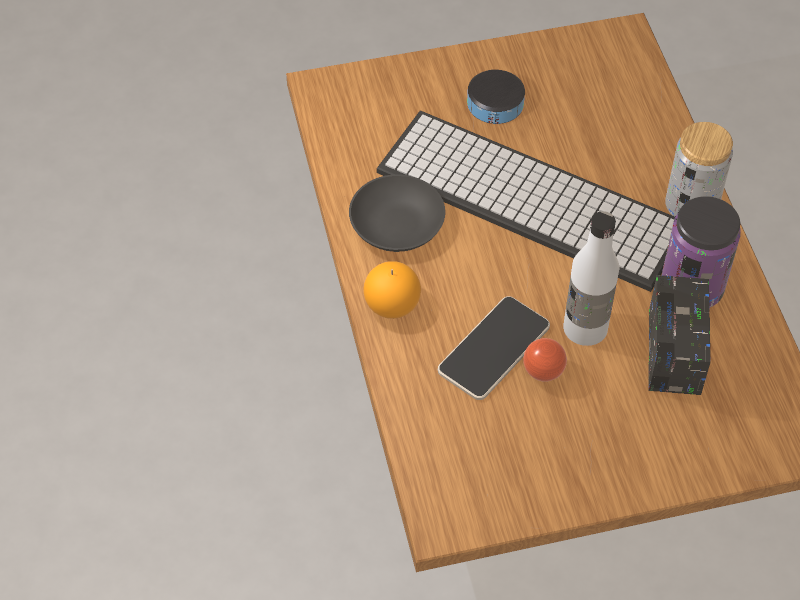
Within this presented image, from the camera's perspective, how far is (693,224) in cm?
205.6

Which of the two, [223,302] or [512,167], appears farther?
[223,302]

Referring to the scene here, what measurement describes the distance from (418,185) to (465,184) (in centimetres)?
6.9

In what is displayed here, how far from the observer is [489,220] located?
2.242 m

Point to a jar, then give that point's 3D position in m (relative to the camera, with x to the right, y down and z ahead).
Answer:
(704, 243), at (0.392, -0.073, 2.040)

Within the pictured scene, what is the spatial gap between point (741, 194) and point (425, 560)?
57.50 inches

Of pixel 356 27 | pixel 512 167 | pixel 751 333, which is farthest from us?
pixel 356 27

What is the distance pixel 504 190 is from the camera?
7.410 ft

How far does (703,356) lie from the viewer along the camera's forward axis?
2018 millimetres

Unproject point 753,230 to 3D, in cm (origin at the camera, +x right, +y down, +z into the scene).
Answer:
(68.8, -13.5, 308.7)

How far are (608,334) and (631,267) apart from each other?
0.108 metres

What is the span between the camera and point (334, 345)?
9.609 ft

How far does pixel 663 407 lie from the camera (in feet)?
6.782

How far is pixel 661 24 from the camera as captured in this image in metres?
3.416

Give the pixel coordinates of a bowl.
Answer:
(397, 212)

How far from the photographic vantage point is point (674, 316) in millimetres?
2054

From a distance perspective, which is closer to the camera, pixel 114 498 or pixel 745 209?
pixel 114 498

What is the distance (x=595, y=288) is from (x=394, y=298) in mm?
268

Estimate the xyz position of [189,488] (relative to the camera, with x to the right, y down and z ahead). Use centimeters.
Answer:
(-36.6, 32.8, 275.4)
